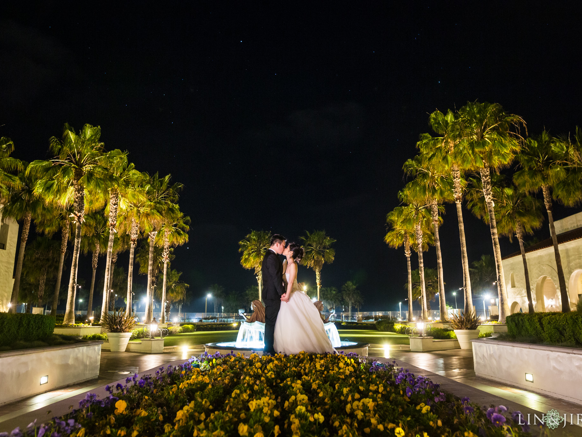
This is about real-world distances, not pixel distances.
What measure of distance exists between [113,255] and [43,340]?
30.5m

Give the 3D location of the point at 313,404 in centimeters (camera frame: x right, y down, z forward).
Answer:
(23, 195, 379)

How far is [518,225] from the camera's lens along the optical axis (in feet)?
89.7

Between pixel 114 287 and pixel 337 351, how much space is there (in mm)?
59495

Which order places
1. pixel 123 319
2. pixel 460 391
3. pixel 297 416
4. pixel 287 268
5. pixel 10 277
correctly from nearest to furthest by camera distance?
pixel 297 416 < pixel 460 391 < pixel 287 268 < pixel 123 319 < pixel 10 277

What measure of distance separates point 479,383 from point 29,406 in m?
8.76

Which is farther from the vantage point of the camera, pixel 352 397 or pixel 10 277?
pixel 10 277

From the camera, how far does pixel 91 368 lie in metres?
8.79

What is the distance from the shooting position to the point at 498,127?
747 inches

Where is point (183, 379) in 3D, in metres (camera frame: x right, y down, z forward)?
(-1.51, 2.25, 5.02)

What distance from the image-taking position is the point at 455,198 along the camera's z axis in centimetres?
2092

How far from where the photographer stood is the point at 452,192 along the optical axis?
2423cm

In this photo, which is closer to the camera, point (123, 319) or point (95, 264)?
point (123, 319)

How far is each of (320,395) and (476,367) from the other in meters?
7.40

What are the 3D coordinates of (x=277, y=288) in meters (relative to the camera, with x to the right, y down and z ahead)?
(-0.26, 1.30, 6.63)

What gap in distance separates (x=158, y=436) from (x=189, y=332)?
35.1 meters

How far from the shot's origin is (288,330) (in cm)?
677

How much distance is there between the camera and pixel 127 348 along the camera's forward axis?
1749 cm

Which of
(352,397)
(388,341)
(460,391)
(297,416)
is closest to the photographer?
(297,416)

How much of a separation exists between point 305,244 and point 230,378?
4621cm

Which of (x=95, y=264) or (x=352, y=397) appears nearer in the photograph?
(x=352, y=397)

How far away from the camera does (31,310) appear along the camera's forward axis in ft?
153

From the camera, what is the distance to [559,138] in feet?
64.3
